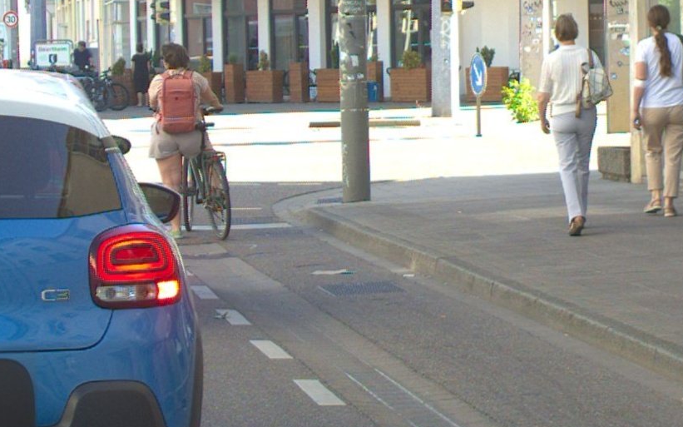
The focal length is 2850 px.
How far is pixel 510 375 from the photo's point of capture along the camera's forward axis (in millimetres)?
13570

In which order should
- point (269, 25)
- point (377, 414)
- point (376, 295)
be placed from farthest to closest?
point (269, 25) > point (376, 295) > point (377, 414)

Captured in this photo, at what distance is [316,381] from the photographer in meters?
13.6

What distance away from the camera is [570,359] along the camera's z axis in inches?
566

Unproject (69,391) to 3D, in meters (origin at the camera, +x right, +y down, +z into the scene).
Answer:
(-0.71, 0.46, 7.48)

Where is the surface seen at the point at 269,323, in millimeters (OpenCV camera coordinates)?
(-417, 635, 16667)

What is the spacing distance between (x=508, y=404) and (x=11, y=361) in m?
5.39

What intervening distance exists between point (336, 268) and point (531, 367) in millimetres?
6677

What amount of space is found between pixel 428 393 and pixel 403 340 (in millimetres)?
2248

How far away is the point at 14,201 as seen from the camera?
761cm

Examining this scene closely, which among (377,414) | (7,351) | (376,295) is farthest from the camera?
(376,295)

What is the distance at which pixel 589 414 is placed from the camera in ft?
39.9

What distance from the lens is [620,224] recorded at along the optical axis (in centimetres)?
2186

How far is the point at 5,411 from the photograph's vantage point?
7447mm

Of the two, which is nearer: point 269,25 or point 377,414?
point 377,414

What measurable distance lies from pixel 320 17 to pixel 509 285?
192ft

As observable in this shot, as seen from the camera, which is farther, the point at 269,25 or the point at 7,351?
the point at 269,25

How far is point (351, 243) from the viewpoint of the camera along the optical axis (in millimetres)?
23277

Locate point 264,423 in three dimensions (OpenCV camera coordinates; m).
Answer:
(-0.32, 0.87, 12.01)

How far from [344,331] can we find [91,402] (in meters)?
8.79

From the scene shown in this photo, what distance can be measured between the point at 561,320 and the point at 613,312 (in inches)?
28.0

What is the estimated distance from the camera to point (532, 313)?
54.7 feet
